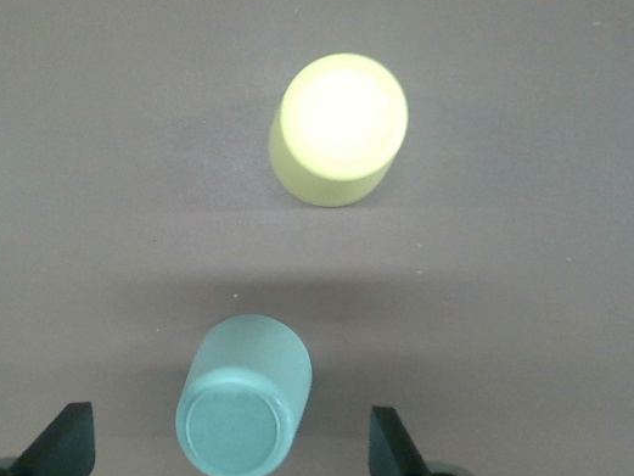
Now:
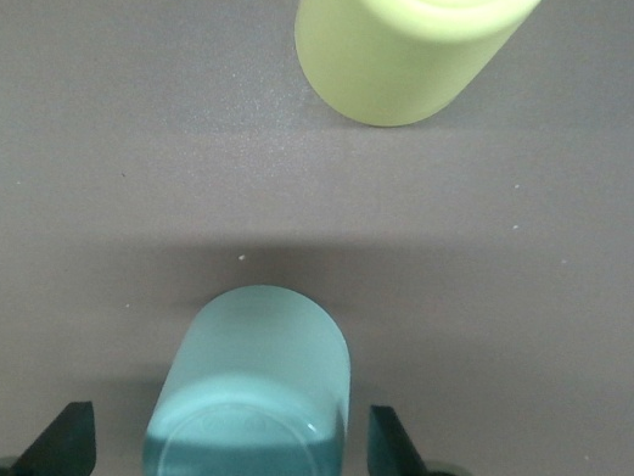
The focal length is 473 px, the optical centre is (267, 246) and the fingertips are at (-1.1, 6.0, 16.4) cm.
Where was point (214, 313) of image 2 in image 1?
[218, 332]
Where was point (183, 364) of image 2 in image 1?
[198, 363]
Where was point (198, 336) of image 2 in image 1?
[208, 347]
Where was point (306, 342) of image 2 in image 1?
[276, 350]
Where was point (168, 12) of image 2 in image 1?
[183, 134]
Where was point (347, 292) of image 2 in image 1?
[309, 317]
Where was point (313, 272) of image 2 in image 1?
[285, 304]
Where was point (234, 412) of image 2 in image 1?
[230, 389]
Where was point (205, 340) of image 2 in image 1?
[212, 349]
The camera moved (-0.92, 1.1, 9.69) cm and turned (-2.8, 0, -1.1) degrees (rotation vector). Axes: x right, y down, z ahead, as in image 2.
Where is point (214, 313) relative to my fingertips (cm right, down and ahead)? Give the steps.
In image 1: (218, 332)
Lens distortion: small
With the camera's turn undone = (218, 332) rotated by (2.8, 0, 1.1) degrees = (217, 307)
Parallax in y = 307 - 313 = -6 px, too small to triangulate
Depth ~ 18.5 cm
Right of the camera = (x - centre x) * depth / focal length = (214 - 267) * 18.5 / 473 = -2.1 cm
Down from the camera = (y - centre y) * depth / focal length = (313 - 246) * 18.5 / 473 = 2.6 cm
Offset = (right, down, depth) - fingertips = (-2.1, 2.6, 18.5) - (-1.1, 6.0, 16.4) = (-1.0, -3.4, 2.1) cm
Between the fingers? no
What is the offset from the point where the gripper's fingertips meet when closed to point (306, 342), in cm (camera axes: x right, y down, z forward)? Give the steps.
In image 1: (276, 350)
Lens distortion: small
With the camera's turn undone = (276, 350) rotated by (2.8, 0, 1.1) degrees = (274, 326)
Parallax in x = 274 - 306 = -32 px
Pixels from centre = 274 - 267 = 7 px
Depth = (focal length * move right - pixels from centre * move ahead) / parallax = (473 * (-0.92) - 7 * 9.69) / (-32) = (-435.16 - 67.83) / (-32) = -502.99 / (-32) = 15.7 cm
Right of the camera = (x - centre x) * depth / focal length = (306 - 267) * 15.7 / 473 = 1.3 cm
Down from the camera = (y - centre y) * depth / focal length = (342 - 246) * 15.7 / 473 = 3.2 cm
Offset = (right, down, depth) - fingertips = (1.3, 3.2, 15.7) - (-1.1, 6.0, 16.4) = (2.4, -2.8, -0.7) cm
Between the fingers? no
